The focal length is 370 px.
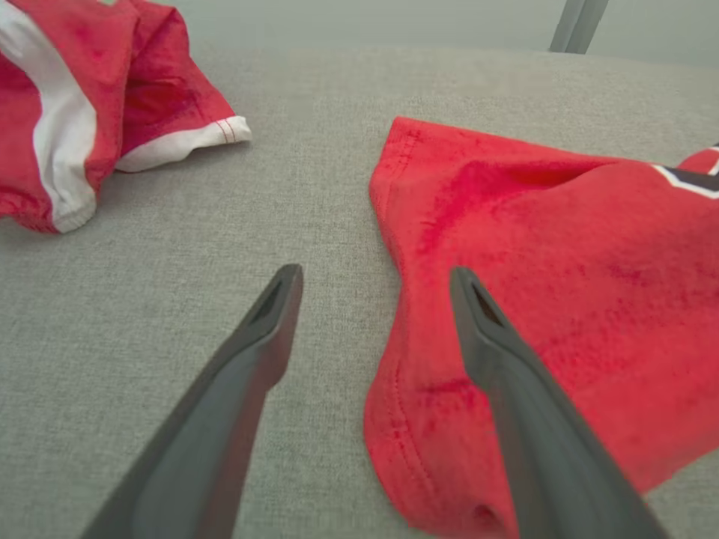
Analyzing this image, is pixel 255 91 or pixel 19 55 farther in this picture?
pixel 255 91

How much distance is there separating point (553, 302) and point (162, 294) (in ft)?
0.572

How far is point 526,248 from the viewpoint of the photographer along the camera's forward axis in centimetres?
15.6

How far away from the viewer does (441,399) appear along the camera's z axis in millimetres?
136

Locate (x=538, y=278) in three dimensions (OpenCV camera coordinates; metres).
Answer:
(0.071, 0.003, 0.145)

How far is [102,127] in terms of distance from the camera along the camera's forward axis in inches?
6.94

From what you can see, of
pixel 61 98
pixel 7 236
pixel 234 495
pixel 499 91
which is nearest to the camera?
pixel 234 495

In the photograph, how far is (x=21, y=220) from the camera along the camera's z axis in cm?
18.0

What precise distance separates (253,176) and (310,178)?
0.035m

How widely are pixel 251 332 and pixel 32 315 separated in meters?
0.159

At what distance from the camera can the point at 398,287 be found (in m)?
0.181

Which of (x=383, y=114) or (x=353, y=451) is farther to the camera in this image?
(x=383, y=114)

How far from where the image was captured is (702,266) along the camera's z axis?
13.8cm

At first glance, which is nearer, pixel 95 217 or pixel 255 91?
pixel 95 217

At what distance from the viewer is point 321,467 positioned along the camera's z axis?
141 mm

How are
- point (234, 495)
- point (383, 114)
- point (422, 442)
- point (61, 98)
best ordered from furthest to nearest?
1. point (383, 114)
2. point (61, 98)
3. point (422, 442)
4. point (234, 495)

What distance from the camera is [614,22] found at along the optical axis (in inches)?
23.43

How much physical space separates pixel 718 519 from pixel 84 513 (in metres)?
0.237

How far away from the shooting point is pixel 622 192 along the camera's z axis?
0.147m

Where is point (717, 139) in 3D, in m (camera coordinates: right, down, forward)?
(0.266, -0.096, 0.256)

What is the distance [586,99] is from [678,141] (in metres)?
0.073

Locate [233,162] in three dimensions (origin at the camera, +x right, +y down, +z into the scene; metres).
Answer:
(-0.080, -0.068, 0.231)
